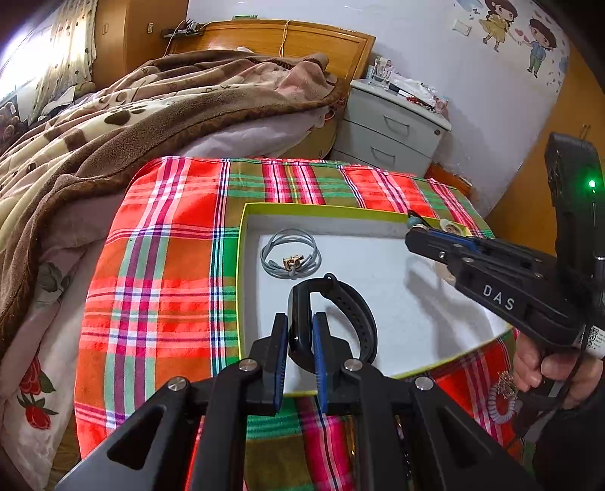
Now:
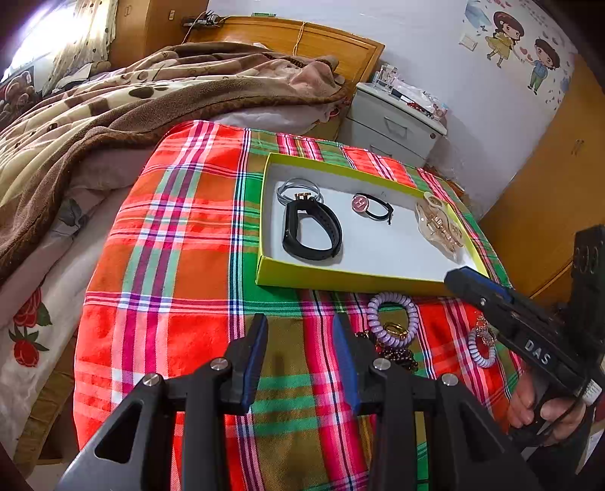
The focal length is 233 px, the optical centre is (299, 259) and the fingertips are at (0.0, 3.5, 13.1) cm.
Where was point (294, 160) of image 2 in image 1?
[280, 206]
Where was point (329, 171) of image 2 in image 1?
[327, 214]
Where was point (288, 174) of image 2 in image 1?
[274, 224]
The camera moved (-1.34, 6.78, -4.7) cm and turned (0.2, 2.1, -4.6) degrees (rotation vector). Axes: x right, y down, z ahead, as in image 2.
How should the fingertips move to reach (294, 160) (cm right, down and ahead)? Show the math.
In image 1: (280, 206)
Lens distortion: too large to triangulate
Depth: about 24.8 cm
Right of the camera: about -0.5 cm
Down from the camera: about -11.3 cm
Offset = (right, down, depth) - fingertips = (-0.5, -11.3, 24.8) - (0.0, 3.5, 13.1) = (-0.5, -14.8, 11.7) cm
Between the fingers? no
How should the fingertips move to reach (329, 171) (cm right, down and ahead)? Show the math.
In image 1: (327, 214)
Lens distortion: too large to triangulate
Depth: about 26.3 cm
Right of the camera: about 3.7 cm
Down from the camera: about -10.6 cm
Offset = (right, down, depth) - fingertips = (3.7, -10.6, 26.3) - (0.0, 3.5, 13.1) = (3.7, -14.1, 13.2) cm
Between the fingers? no
